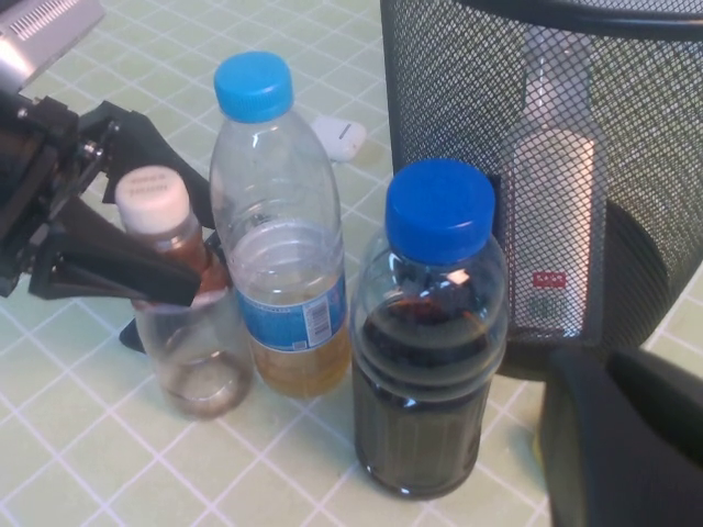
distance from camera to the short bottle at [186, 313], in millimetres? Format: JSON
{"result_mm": 349}
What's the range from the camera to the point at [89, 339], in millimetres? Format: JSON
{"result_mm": 478}
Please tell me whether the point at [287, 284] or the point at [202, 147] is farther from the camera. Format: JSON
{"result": "point at [202, 147]"}
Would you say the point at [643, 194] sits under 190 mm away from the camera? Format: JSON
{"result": false}
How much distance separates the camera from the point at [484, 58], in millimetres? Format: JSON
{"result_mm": 280}
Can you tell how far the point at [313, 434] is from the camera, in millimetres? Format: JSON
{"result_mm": 420}
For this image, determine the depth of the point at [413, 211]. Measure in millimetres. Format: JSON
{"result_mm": 253}
